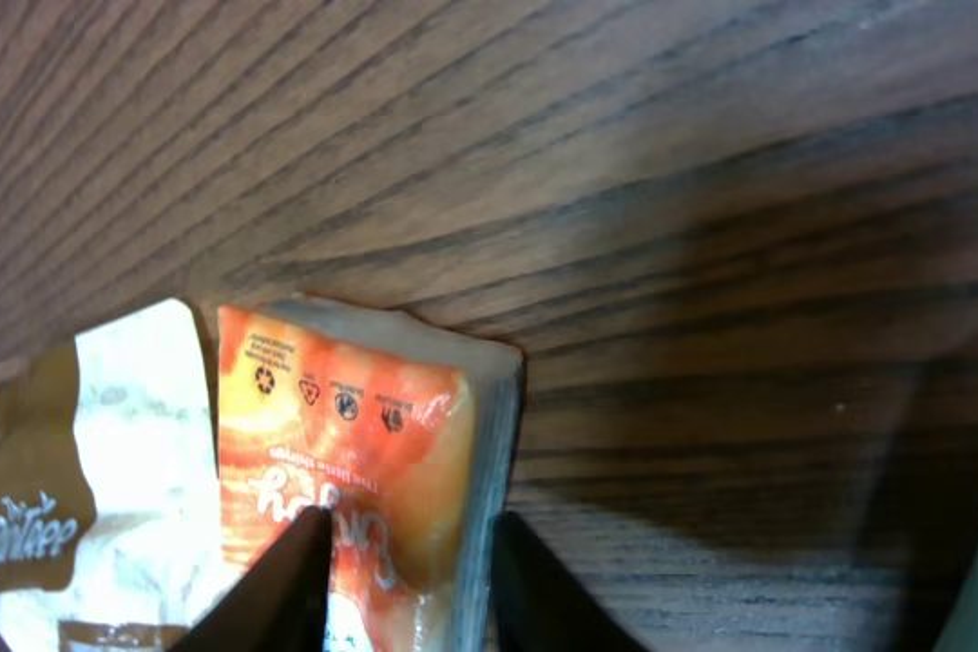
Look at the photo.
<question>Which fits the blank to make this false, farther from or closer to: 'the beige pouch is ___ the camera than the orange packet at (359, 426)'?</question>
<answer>closer to</answer>
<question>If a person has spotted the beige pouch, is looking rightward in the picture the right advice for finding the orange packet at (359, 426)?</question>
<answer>yes</answer>
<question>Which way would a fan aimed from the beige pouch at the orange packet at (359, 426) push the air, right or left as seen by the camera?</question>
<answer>right</answer>
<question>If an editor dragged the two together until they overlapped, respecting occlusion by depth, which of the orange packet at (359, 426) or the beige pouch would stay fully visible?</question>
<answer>the orange packet</answer>
